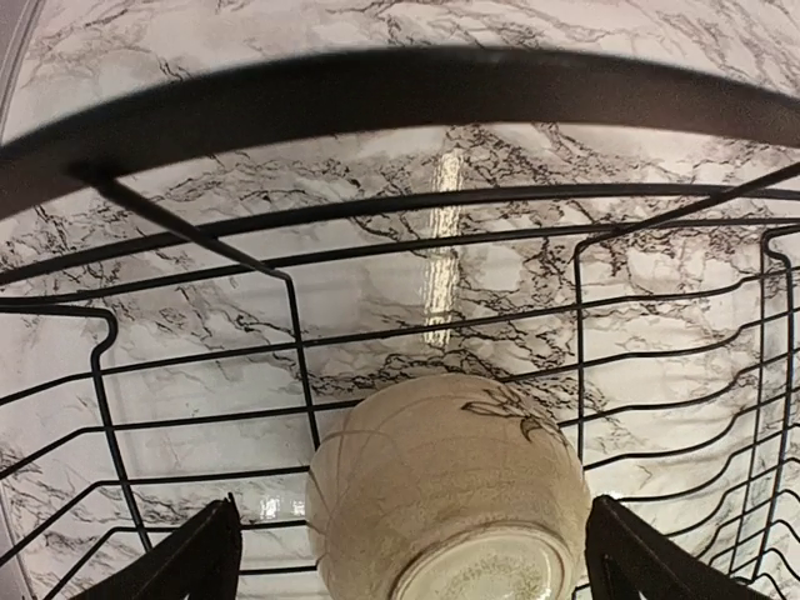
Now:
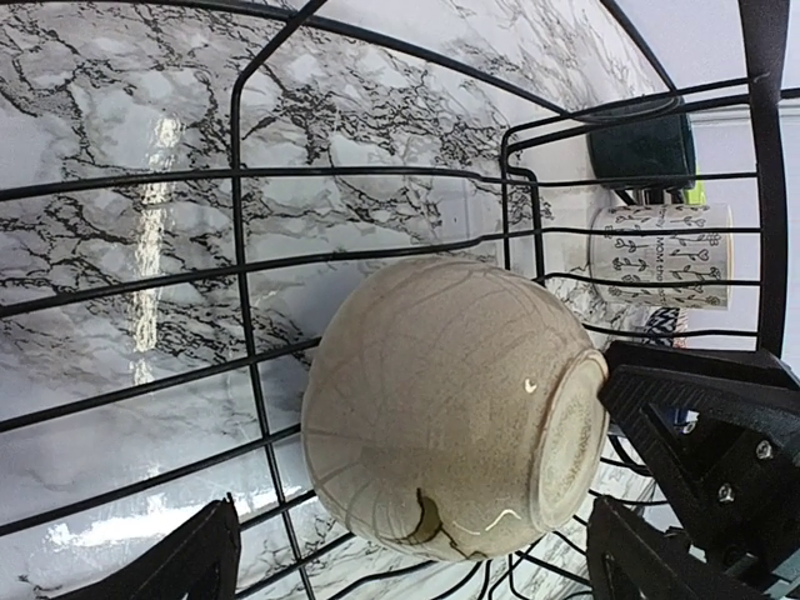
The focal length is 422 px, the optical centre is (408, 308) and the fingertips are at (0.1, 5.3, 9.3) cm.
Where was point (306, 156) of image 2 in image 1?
[611, 270]
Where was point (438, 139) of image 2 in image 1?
[707, 236]
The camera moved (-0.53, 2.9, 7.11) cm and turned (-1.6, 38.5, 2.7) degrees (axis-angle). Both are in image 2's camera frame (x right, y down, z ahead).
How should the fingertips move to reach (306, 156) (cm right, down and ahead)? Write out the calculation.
In image 1: (611, 270)
Lens distortion: noticeable, but triangulation still works here
Without the rotation = (611, 270) rotated by (1.6, -38.5, -2.7) degrees = (310, 259)
Parallax in y = 259 - 156 = 103 px
Pixels from centre = 259 - 308 = -49 px
Depth = (focal length * move down - pixels from centre * move ahead) / parallax = (422 * 2.9 - (-49) * 7.11) / 103 = (1223.8 - (-348.39)) / 103 = 1572.19 / 103 = 15.3 cm
Right of the camera ~ -3.9 cm
Down from the camera ~ -5.8 cm
From the fingertips = (right, down, depth) - fingertips = (-3.9, -5.8, 15.3) - (0.1, 5.3, 9.3) = (-4.0, -11.1, 6.0) cm
Between the fingers? no
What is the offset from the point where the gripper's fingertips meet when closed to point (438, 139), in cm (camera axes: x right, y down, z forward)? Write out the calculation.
In image 1: (707, 236)
Lens distortion: noticeable, but triangulation still works here
Without the rotation = (707, 236) rotated by (1.6, -38.5, -2.7) degrees = (382, 232)
Parallax in y = 232 - 139 = 93 px
Pixels from centre = 232 - 308 = -76 px
Depth = (focal length * move down - pixels from centre * move ahead) / parallax = (422 * 2.9 - (-76) * 7.11) / 93 = (1223.8 - (-540.36)) / 93 = 1764.16 / 93 = 19.0 cm
Right of the camera ~ 1.4 cm
Down from the camera ~ -8.0 cm
From the fingertips = (right, down, depth) - fingertips = (1.4, -8.0, 19.0) - (0.1, 5.3, 9.3) = (1.3, -13.3, 9.7) cm
Between the fingers? no
